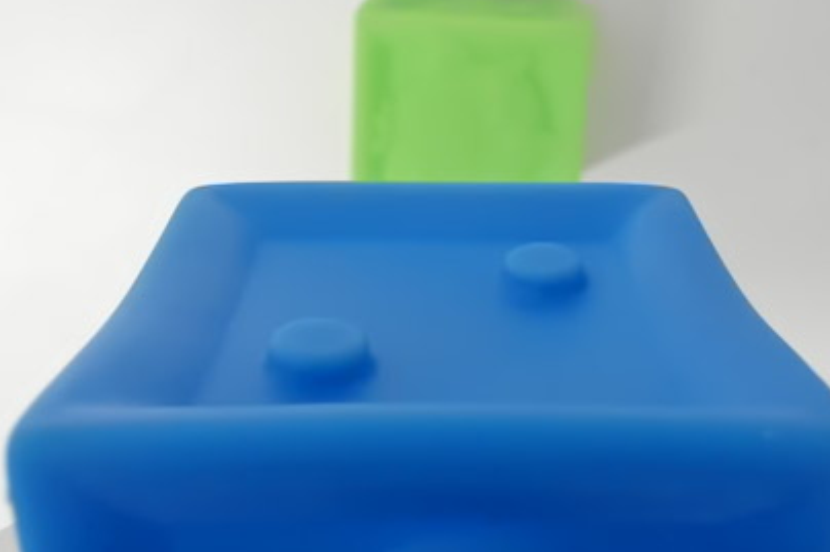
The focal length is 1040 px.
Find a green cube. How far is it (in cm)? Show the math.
Position in the image: (473, 81)
Opposite edges: (355, 82), (585, 88)
Size in the image = √((585 − 355)² + (88 − 82)²) = 230 px
Physical size ≈ 5.2 cm
Depth = focal length × physical size / size in the image = 1040 × 5.2 / 230 = 23.5 cm
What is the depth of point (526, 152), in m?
0.238
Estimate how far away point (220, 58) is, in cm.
28.6
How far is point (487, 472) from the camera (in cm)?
6.9
